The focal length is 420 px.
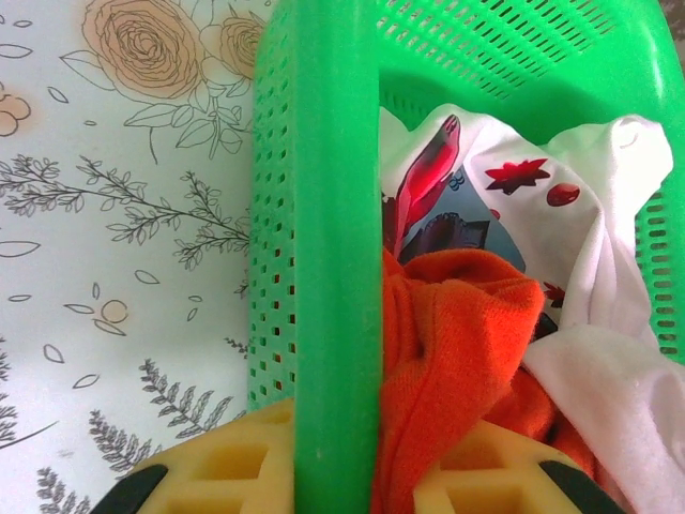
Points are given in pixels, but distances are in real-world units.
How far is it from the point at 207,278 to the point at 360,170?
101 millimetres

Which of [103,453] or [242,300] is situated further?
[242,300]

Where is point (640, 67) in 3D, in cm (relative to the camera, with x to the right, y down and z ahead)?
(15.4, -9.8, 21.5)

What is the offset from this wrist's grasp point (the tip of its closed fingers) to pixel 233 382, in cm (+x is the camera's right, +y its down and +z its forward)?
(-4.3, 1.1, 6.1)

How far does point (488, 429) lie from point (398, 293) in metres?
0.028

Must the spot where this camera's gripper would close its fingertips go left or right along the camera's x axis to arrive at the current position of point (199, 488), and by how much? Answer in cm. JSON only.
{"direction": "left", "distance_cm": 2.1}

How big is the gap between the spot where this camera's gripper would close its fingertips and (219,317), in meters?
0.078

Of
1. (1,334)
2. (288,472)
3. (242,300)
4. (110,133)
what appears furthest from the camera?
(242,300)

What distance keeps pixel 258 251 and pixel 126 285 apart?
4.4 cm

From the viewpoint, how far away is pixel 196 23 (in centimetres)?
15.8

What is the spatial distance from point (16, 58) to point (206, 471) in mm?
132

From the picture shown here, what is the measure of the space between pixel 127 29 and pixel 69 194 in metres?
0.062

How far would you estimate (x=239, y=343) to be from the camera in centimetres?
15.7

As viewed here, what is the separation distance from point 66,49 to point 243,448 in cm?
13.4

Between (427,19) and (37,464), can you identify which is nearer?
(37,464)

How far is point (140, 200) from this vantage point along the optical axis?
0.458 ft

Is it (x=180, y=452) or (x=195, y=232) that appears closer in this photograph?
(x=180, y=452)

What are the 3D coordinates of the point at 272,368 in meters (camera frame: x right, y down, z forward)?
(-0.023, 0.035, 0.132)

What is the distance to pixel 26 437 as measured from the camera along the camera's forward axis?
0.115 meters

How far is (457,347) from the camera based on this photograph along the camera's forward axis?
0.066 metres

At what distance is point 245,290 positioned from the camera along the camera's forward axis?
161 millimetres

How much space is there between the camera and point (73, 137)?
129 millimetres

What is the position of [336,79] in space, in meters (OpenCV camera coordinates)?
(-0.002, -0.029, 0.069)

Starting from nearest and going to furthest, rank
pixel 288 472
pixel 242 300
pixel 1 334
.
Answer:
pixel 288 472, pixel 1 334, pixel 242 300

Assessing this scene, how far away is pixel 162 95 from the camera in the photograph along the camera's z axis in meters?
0.147

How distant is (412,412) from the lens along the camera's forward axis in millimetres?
63

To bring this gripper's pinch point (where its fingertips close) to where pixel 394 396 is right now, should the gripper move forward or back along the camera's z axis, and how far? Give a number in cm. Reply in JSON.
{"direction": "back", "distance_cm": 2.9}
